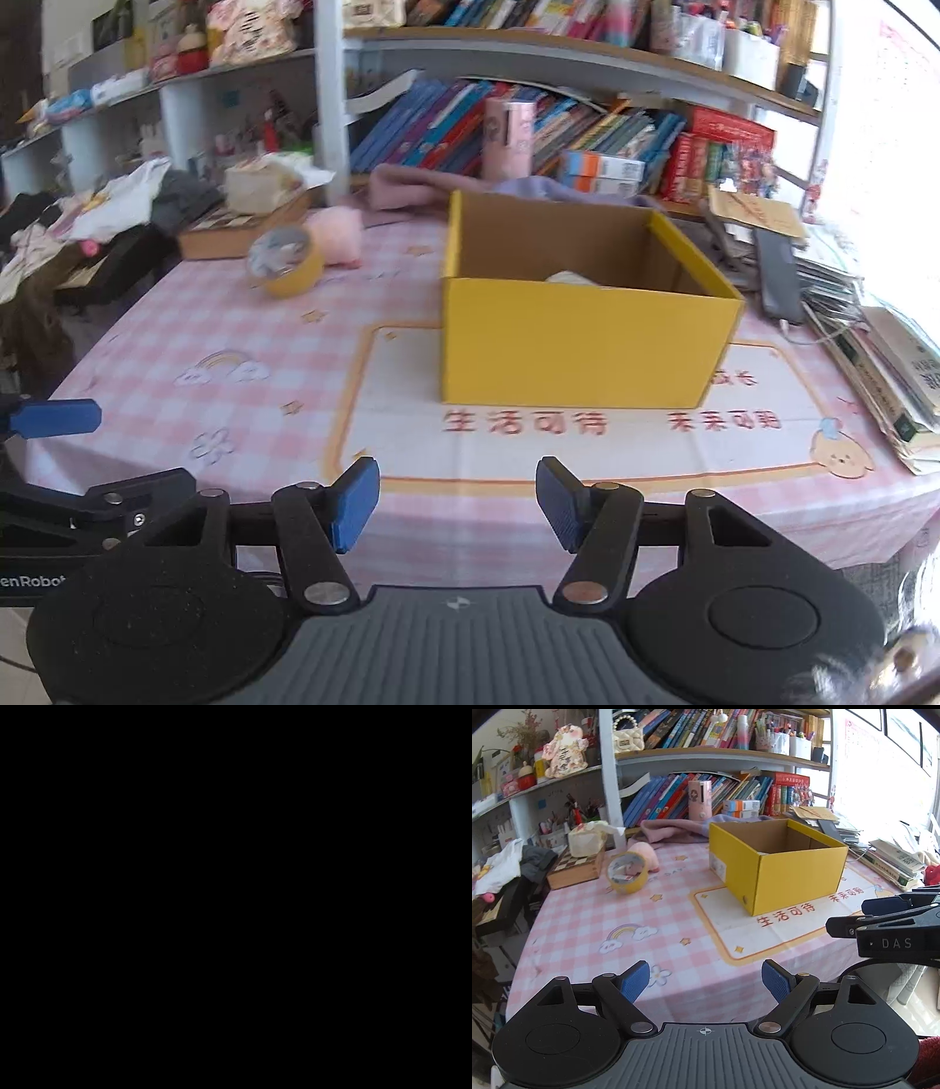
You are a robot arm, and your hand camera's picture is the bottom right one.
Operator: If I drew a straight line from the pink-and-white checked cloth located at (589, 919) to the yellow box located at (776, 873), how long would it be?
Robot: Roughly 35.1 cm.
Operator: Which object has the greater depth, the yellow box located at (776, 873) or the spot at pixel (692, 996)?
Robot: The yellow box located at (776, 873) is more distant.
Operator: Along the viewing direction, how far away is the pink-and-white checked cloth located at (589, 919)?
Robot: The camera is 38.0 cm from the pink-and-white checked cloth located at (589, 919).
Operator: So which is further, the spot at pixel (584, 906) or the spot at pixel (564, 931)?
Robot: The spot at pixel (584, 906) is further.
